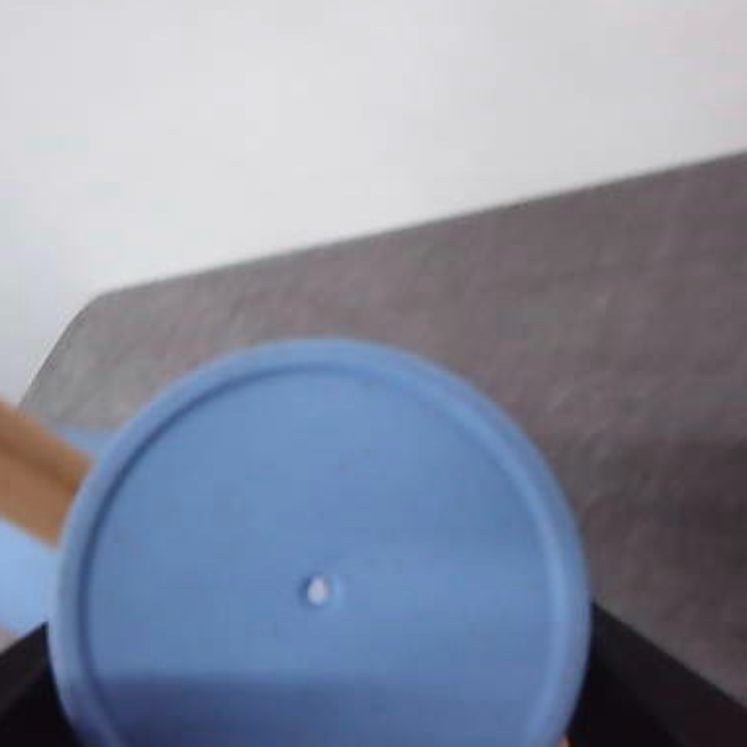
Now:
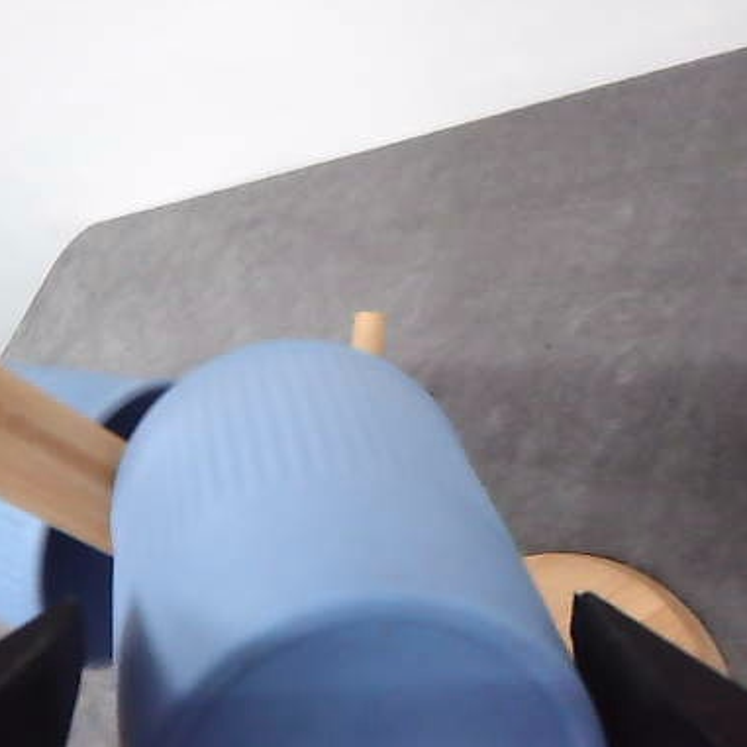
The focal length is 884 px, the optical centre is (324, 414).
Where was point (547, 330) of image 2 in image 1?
[532, 407]
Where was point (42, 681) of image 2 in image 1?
on the gripper
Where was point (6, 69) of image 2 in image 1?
[32, 150]
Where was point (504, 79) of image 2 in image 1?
[494, 176]
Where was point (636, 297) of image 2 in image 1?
[612, 379]
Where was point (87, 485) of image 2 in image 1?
hidden
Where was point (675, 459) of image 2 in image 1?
[645, 530]
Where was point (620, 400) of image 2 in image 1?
[597, 474]
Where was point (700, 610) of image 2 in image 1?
hidden
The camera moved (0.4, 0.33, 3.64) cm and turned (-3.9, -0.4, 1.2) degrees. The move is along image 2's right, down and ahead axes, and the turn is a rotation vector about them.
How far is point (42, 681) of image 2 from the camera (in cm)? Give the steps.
In image 1: it moves with the camera, so can't triangulate
Depth by eye ≈ 10.8 cm
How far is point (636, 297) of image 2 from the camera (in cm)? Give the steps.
In image 1: (612, 379)
Lens distortion: small
Without the rotation = (612, 379) rotated by (3.9, 0.4, -1.2) degrees = (619, 312)
Shift in x = 619 - 636 = -17 px
Pixels from centre = 619 - 324 = 295 px
Depth = (focal length * move right - pixels from centre * move ahead) / shift = (884 * 0.4 - 295 * 3.64) / (-17) = (353.6 - 1073.8) / (-17) = -720.2 / (-17) = 42.4 cm
